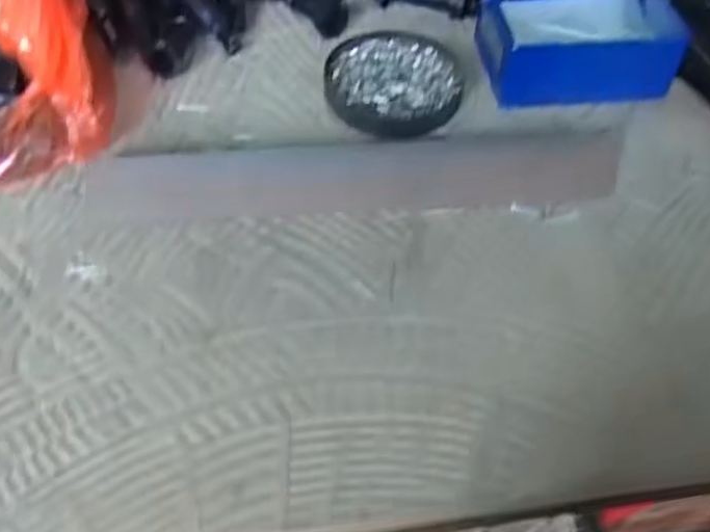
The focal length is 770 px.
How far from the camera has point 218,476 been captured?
12.58 inches

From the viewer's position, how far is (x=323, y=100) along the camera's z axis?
1.564 ft

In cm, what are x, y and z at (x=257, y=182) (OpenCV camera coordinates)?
(-5.6, -4.8, 43.5)

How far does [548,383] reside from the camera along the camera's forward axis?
35.7 cm

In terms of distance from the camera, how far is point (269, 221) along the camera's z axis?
0.415 metres

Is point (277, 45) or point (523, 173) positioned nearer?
point (523, 173)

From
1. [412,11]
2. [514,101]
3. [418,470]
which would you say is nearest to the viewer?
[418,470]

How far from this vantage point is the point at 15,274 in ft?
1.253

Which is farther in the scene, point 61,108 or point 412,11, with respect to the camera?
point 412,11

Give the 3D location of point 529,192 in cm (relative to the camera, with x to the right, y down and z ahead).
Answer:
(9.8, -4.1, 43.4)

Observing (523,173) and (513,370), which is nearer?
(513,370)

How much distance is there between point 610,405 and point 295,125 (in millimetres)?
241

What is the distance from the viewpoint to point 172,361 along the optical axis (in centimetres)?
35.4

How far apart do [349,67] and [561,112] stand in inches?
5.34

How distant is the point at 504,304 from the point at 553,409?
0.198 ft

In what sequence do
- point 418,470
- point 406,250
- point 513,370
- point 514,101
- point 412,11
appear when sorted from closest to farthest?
point 418,470 → point 513,370 → point 406,250 → point 514,101 → point 412,11

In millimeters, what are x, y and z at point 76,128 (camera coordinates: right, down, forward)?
(-153, -75, 416)

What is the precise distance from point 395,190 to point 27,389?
8.52 inches

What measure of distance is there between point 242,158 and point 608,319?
0.220 metres

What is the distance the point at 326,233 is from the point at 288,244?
0.022 m

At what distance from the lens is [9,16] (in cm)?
41.2

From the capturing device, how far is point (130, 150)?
440 mm

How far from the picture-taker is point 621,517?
1.087m
